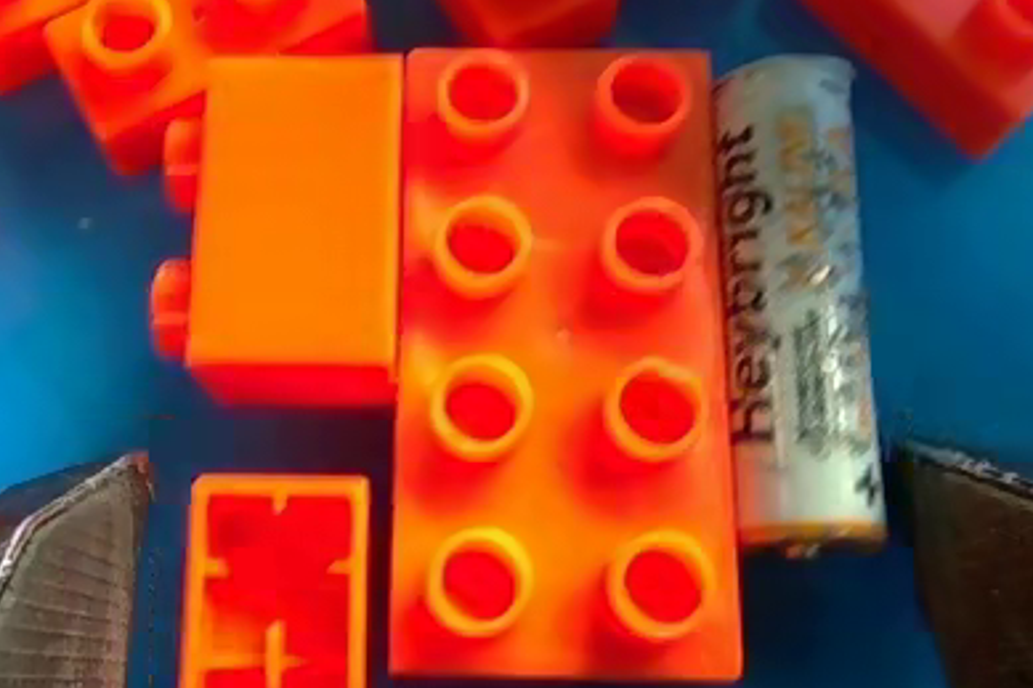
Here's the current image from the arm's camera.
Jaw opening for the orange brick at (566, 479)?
2.9 cm
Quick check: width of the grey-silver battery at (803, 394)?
1.2 cm
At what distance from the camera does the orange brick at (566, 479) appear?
9.1 cm
